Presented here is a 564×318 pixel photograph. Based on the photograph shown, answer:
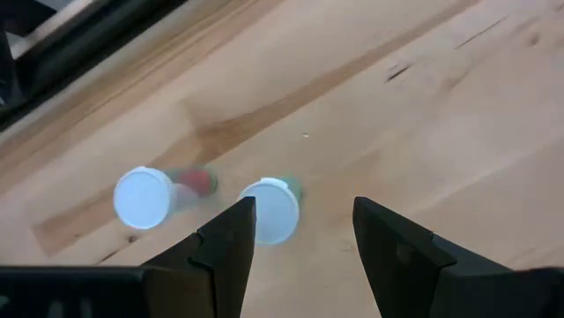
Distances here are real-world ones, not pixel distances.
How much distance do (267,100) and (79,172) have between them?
130mm

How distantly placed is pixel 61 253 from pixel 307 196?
16.6 centimetres

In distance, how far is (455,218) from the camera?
6.24 inches

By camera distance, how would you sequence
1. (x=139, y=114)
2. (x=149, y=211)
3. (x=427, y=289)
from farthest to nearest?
(x=139, y=114) > (x=149, y=211) > (x=427, y=289)

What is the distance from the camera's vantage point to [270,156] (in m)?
0.169

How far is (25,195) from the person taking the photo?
18.7cm

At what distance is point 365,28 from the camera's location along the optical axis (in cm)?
16.0

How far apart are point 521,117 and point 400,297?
5.49 inches

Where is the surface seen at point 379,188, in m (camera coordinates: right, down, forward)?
(0.054, 0.016, 0.162)

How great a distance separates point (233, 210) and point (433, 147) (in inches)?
4.82

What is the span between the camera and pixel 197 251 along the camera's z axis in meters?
0.064

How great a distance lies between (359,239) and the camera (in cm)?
9.9

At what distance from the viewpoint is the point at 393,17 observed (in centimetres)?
15.8

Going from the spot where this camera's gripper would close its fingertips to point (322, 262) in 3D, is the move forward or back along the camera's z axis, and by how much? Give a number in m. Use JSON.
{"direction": "forward", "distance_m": 0.058}

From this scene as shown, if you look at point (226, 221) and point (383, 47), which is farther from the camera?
point (383, 47)

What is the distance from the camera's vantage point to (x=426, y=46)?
157 mm

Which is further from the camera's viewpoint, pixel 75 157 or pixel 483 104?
pixel 75 157

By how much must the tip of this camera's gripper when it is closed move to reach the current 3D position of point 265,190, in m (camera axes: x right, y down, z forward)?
(-0.017, -0.008, 0.000)

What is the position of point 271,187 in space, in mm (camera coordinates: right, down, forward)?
(-5, 10, 109)

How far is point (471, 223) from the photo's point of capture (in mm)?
158

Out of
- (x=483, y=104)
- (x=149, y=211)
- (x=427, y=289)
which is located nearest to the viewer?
(x=427, y=289)

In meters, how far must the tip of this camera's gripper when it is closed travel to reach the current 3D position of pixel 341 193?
0.060

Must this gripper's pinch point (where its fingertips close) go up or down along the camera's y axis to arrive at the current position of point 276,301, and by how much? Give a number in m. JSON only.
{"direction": "down", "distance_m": 0.066}

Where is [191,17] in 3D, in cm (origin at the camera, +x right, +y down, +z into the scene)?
(-5.5, -8.6, 17.0)

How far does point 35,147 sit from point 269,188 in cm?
17.5

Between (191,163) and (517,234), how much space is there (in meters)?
0.190

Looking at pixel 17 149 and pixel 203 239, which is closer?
pixel 203 239
